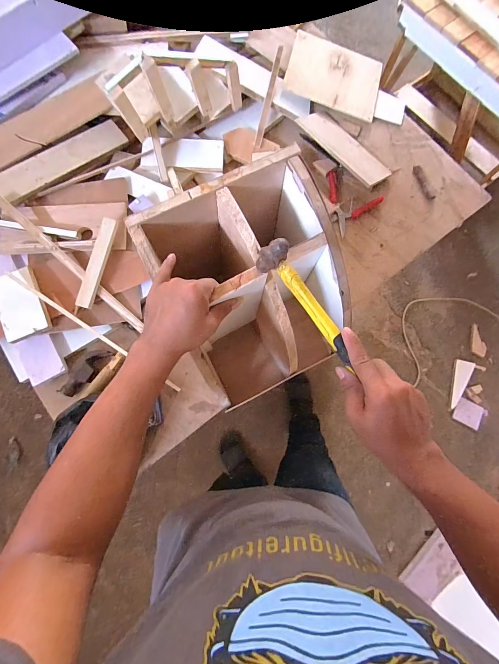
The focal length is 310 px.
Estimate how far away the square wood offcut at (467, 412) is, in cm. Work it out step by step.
Endpoints: (455, 406), (482, 421)
True span ≈ 14.2 cm
Span in the image = √((482 − 455)² + (421 − 406)²) = 31 px
Depth = focal length × true span / span in the image = 310 × 14.2 / 31 = 142.0 cm
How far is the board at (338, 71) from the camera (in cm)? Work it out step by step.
Endpoints: (289, 59), (377, 93)
True span ≈ 27.0 cm
Span in the image = √((377 − 289)² + (93 − 59)²) = 94 px
Depth = focal length × true span / span in the image = 310 × 27.0 / 94 = 89.0 cm
